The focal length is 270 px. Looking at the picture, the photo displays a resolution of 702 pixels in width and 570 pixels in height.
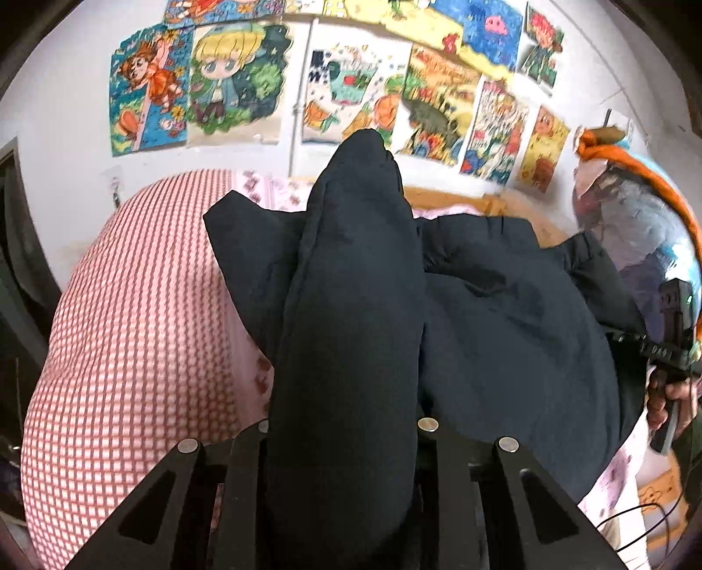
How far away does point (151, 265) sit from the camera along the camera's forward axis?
0.21 meters

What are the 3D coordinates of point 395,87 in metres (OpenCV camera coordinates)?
(0.133, -0.589, 0.550)

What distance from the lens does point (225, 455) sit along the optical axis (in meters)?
0.07

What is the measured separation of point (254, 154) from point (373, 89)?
36.0 centimetres

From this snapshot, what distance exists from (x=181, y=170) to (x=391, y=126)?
0.59 meters

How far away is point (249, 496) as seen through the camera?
5.5 cm

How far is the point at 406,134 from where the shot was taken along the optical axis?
2.183 ft

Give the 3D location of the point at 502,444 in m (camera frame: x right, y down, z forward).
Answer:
(0.051, 0.045, 0.069)

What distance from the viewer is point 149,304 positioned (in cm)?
19.3

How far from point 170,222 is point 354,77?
59.5cm

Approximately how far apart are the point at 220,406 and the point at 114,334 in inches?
4.32

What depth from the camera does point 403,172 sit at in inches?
29.79

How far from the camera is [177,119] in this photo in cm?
46.2

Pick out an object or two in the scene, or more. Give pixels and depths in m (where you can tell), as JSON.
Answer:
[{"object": "red-and-white checked quilt", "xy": [132, 329], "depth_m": 0.174}, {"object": "large dark navy garment", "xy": [505, 316]}]

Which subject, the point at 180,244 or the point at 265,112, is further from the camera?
the point at 265,112

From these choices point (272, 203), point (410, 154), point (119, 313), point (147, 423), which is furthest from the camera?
point (410, 154)

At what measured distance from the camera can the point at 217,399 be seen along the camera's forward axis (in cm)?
19.3
